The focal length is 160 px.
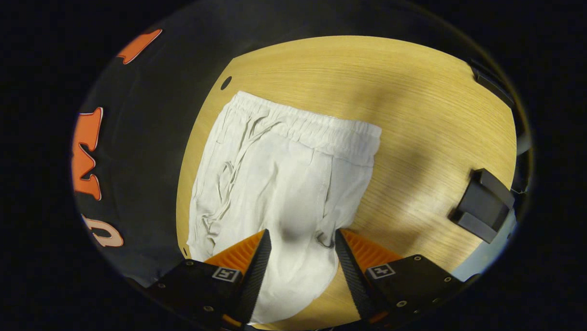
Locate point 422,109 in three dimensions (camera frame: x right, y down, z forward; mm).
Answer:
(126, -63, 102)

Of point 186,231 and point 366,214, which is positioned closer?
point 366,214

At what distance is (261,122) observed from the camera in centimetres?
22.1

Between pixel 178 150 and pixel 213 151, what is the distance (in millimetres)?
323

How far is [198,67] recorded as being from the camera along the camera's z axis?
1.162 ft

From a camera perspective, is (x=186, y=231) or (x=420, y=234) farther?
(x=186, y=231)

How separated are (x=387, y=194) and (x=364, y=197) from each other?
0.071 feet

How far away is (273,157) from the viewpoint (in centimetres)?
19.0

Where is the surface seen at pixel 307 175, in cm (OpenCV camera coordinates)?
(1.4, 1.2, 16.0)

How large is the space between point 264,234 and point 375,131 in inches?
5.99

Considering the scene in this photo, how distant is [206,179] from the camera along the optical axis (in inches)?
12.11

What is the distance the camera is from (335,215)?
0.137 meters

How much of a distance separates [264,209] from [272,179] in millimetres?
44

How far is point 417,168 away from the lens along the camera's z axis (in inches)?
4.07

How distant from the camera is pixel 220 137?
295 millimetres

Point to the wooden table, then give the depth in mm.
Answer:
(423, 109), 101 mm

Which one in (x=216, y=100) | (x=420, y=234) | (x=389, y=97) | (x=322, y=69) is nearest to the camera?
(x=420, y=234)

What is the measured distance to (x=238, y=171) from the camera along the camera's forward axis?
22.9 centimetres

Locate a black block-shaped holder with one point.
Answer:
[482,206]
